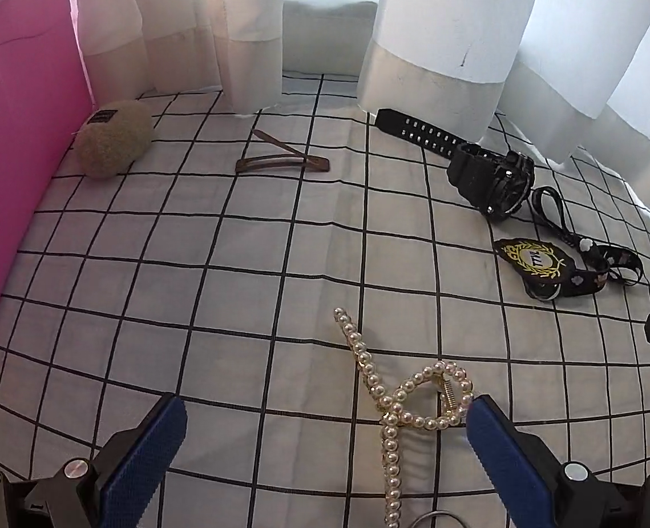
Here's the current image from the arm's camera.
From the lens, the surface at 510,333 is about 20 centimetres away.
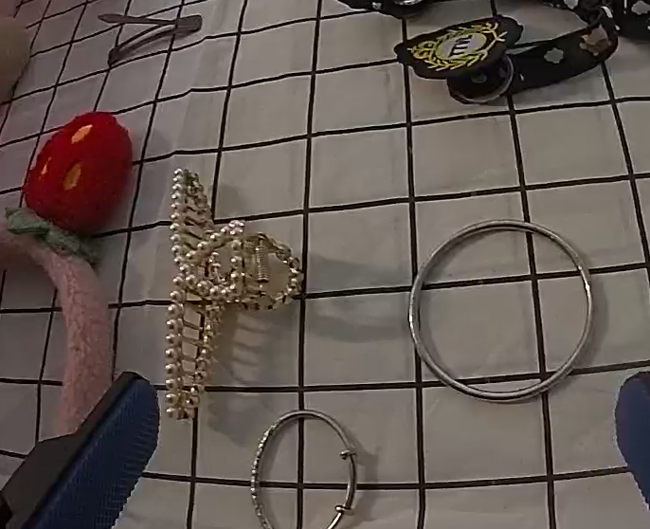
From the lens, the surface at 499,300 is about 21 centimetres away.
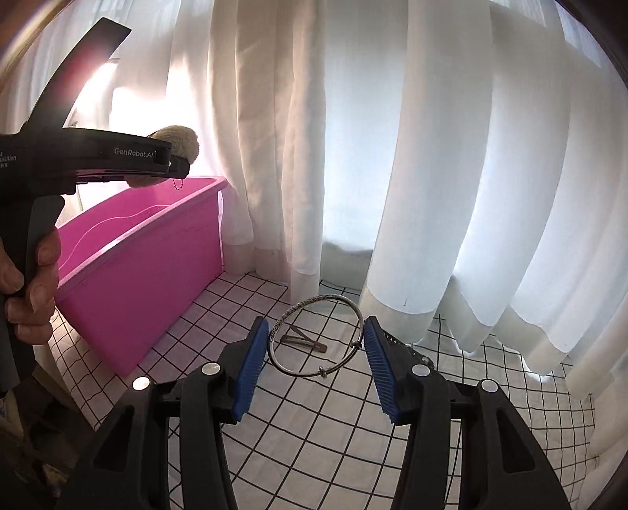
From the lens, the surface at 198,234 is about 35 centimetres away.
